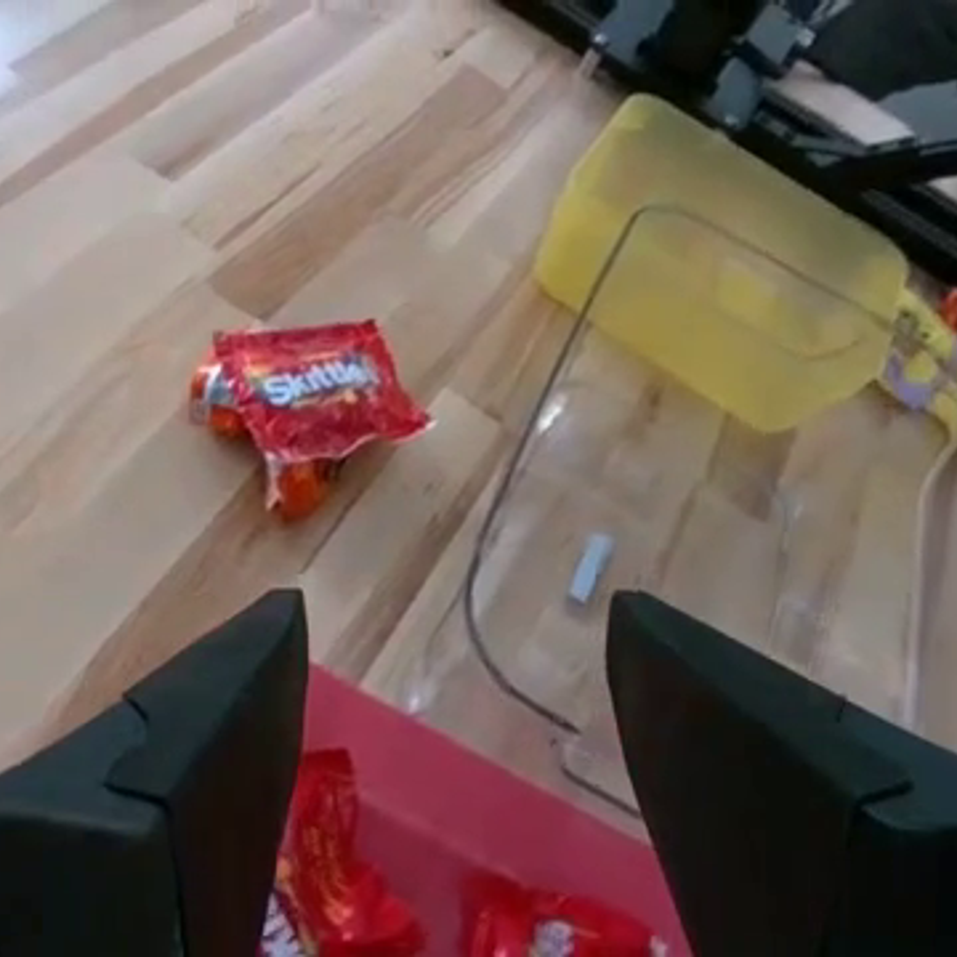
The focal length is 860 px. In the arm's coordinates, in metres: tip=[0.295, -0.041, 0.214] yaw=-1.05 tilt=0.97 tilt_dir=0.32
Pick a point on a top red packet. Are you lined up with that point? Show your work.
Top red packet: pixel (315, 381)
Spot straight below the gripper: (227, 902)
Gap right in the picture ≈ 0.011 m
Gap up in the picture ≈ 0.198 m
Picture right, in the arm's axes = (cos(yaw), sin(yaw)) = (cos(-1.05), sin(-1.05)) = (0.498, -0.867)
Picture up, in the arm's axes = (-sin(yaw), cos(yaw)) = (0.867, 0.498)
Move = gap right × picture right + gap up × picture up = 0.011 × (0.498, -0.867) + 0.198 × (0.867, 0.498) = (0.177, 0.089) m
Target = tip + move = (0.295, -0.041) + (0.177, 0.089) = (0.472, 0.048) m
Length of the move = √(0.177² + 0.089²) = 0.198 m
Lined up (within 0.02 m)? 0.198 ≥ 0.02, so no
